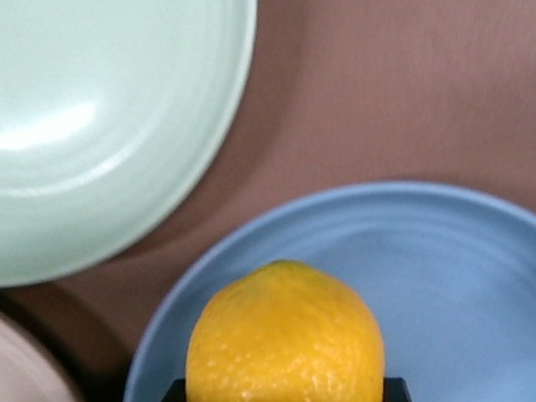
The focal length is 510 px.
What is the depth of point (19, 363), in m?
0.20
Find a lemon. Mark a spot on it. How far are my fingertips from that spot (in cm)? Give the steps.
Where the fingertips would meet: at (289, 398), depth ≈ 16.4 cm
Lemon: at (285, 389), depth ≈ 12.5 cm
Ahead = object depth − fingertip depth = 12.5 − 16.4 = -3.9 cm
Right of the fingertips ≈ 0.1 cm
Down from the fingertips ≈ -1.6 cm
Straight-line distance = √(ahead² + right² + down²) = √((-3.9)² + 0.1² + (-1.6)²) = 4.2 cm
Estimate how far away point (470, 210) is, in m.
0.17
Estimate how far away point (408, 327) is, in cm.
19.3
